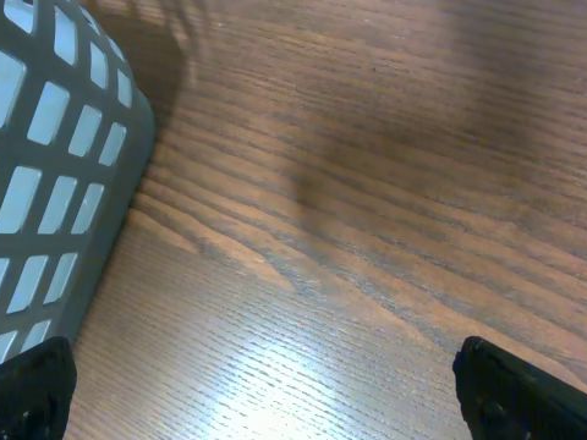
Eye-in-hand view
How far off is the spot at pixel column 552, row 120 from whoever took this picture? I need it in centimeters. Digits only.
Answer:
20.2
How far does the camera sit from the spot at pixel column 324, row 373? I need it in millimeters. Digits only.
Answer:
206
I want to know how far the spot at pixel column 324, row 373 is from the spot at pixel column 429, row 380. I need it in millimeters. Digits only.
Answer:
51
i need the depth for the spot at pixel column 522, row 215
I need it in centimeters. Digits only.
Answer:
20.0
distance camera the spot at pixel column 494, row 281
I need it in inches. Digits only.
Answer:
7.8
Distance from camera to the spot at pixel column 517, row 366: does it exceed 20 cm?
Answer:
no
